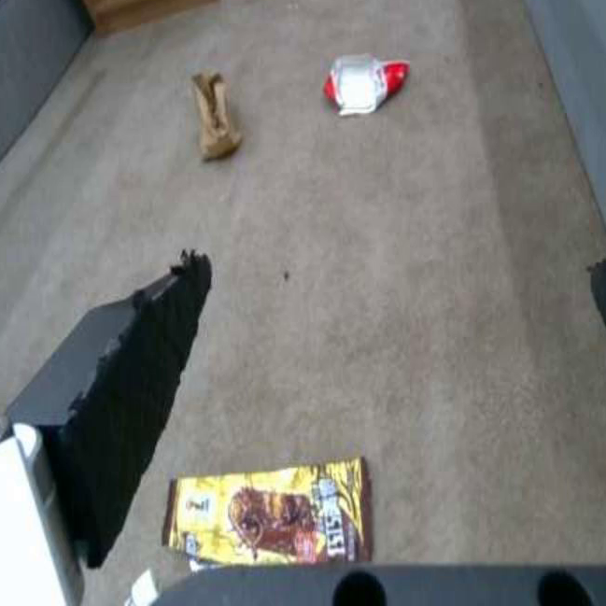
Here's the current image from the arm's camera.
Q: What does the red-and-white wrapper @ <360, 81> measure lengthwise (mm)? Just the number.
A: 148
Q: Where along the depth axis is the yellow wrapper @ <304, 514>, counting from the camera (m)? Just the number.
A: 0.443
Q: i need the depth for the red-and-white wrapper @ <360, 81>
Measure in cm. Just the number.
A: 82.1
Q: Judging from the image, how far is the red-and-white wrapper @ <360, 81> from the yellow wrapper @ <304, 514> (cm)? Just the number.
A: 57.9
